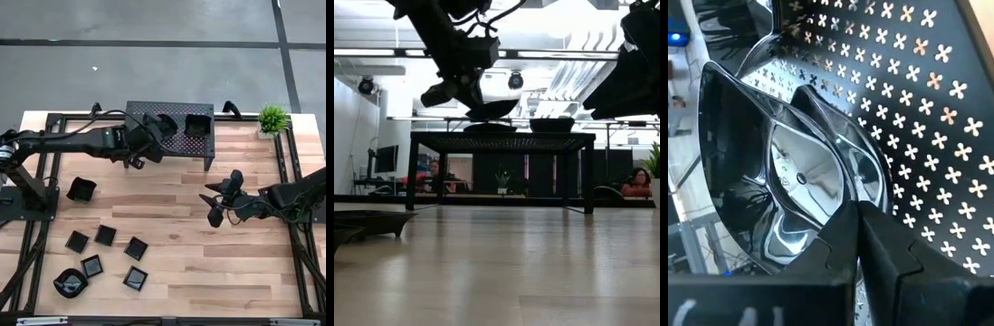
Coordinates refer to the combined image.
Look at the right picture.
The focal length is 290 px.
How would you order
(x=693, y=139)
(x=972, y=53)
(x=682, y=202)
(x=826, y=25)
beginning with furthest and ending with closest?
(x=682, y=202) → (x=693, y=139) → (x=826, y=25) → (x=972, y=53)

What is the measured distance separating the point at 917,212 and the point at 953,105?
5.4 cm

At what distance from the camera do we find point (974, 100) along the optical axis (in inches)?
4.48

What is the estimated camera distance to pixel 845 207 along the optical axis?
97 millimetres

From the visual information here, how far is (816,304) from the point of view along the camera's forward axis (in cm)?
3.5

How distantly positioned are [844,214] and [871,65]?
0.292ft

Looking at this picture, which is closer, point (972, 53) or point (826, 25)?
point (972, 53)

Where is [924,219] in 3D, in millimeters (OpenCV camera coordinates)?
(45, 27, 141)

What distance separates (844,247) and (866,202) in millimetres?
36

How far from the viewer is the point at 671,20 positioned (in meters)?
2.750

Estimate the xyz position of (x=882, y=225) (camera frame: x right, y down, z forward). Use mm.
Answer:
(15, 18, 83)

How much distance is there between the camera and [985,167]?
0.115 metres

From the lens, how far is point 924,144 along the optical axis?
0.134 meters

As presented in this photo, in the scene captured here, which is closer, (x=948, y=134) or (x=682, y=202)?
(x=948, y=134)

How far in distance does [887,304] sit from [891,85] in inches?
4.03

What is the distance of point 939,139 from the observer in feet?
0.419

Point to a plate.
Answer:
(780, 172)

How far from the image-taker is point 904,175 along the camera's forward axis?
5.71 inches
